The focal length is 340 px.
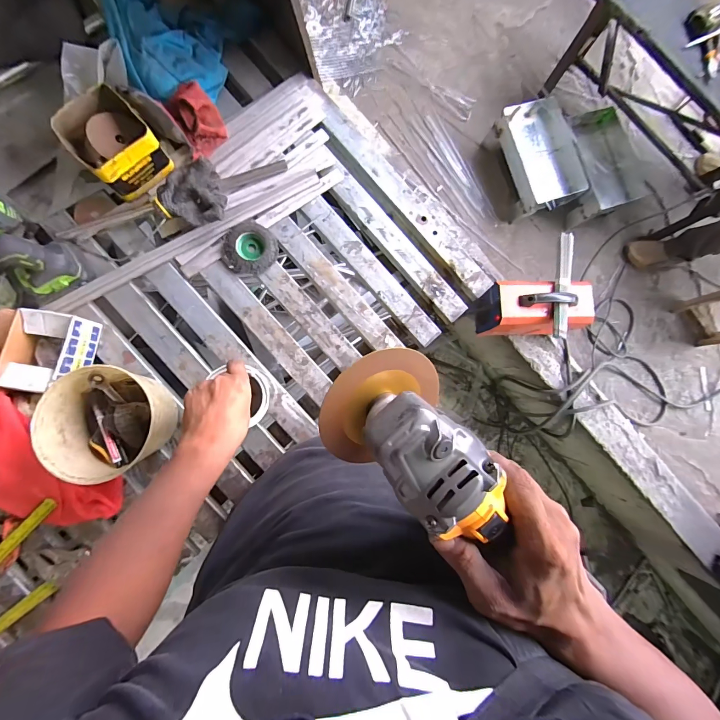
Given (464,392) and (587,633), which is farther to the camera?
(464,392)

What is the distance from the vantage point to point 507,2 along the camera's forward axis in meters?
1.426

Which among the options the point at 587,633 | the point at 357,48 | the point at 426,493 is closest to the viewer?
the point at 426,493

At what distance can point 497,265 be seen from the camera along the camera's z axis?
1.339 m

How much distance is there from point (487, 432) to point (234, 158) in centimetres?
141.8

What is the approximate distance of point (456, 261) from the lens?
69.7cm

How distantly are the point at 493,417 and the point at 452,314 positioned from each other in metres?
1.052

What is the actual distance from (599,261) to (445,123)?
0.816m

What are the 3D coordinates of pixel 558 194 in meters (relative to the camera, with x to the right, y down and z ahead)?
(0.717, -0.597, 1.241)

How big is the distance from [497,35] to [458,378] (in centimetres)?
141.4

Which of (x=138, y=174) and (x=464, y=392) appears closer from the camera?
(x=138, y=174)

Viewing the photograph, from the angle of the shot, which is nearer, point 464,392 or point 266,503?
point 266,503

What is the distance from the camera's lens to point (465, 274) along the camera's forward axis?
0.700m

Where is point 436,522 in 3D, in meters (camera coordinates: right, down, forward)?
(0.049, 0.105, 0.220)

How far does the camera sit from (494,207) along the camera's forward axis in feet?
4.585

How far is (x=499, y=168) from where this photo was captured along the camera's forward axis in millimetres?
1339

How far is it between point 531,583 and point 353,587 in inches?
5.11

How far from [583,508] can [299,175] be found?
1802 mm

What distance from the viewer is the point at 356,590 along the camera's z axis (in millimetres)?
266

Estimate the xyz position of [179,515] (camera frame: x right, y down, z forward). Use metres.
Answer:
(-0.211, 0.182, 0.401)

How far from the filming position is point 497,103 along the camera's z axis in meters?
1.344

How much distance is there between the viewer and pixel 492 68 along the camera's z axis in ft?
4.405

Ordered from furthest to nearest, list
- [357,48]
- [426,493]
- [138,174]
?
[357,48] → [138,174] → [426,493]
